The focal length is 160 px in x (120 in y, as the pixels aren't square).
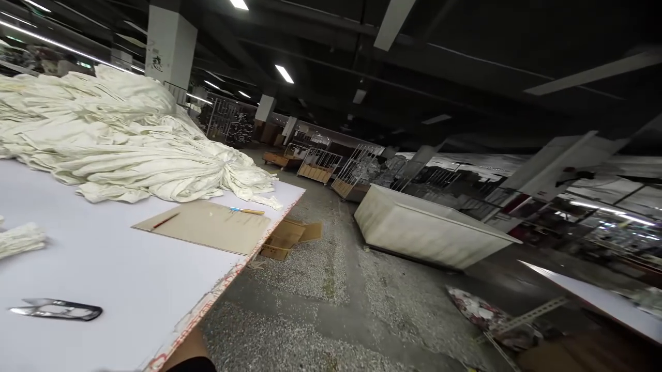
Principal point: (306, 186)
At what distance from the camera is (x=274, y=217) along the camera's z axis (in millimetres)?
659

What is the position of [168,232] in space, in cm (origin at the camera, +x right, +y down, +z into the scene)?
(-36.8, 16.4, 43.2)

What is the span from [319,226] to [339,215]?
1.367 meters

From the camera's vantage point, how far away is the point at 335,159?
4589 millimetres

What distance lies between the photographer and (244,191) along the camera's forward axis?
78.9 cm

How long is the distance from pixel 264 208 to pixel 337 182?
3.334m

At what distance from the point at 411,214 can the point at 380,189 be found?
51.6cm

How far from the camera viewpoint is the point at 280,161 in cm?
422.1

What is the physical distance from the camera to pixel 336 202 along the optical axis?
308.7 centimetres

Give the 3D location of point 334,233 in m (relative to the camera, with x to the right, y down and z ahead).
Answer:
(0.359, 0.802, 2.076)

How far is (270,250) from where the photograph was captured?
1.324 m

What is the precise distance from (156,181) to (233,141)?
5.113 metres

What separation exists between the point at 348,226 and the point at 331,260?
946 millimetres

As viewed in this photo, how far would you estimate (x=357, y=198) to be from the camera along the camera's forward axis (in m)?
3.623

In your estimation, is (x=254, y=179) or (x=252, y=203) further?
(x=254, y=179)

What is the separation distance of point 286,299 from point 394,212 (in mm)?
1279

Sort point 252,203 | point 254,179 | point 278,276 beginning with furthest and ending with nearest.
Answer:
point 278,276, point 254,179, point 252,203

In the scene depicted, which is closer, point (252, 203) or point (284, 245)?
point (252, 203)

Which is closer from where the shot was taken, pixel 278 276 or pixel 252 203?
pixel 252 203

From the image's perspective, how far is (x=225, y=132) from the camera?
4.358m

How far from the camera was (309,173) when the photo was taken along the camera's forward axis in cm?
397.1

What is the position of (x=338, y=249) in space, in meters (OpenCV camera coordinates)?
(0.348, 0.908, 1.746)

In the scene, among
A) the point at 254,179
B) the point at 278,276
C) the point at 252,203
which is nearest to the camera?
the point at 252,203
